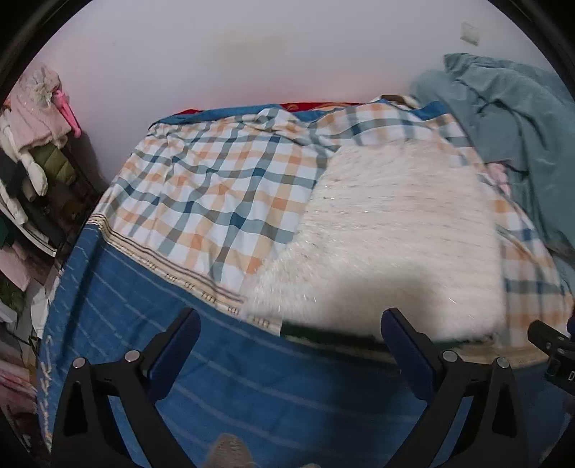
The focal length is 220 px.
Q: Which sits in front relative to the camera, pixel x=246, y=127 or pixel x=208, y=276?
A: pixel x=208, y=276
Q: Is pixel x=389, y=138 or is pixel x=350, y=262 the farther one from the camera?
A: pixel x=389, y=138
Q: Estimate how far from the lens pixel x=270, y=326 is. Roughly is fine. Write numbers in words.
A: twelve inches
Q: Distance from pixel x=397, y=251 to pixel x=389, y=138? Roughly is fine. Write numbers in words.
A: fourteen inches
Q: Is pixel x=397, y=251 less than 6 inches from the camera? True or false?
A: false
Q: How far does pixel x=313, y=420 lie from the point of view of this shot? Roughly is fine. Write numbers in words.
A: eight inches
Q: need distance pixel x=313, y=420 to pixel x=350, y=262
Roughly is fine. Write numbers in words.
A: eight inches
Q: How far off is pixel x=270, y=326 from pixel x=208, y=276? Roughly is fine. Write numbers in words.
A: five inches
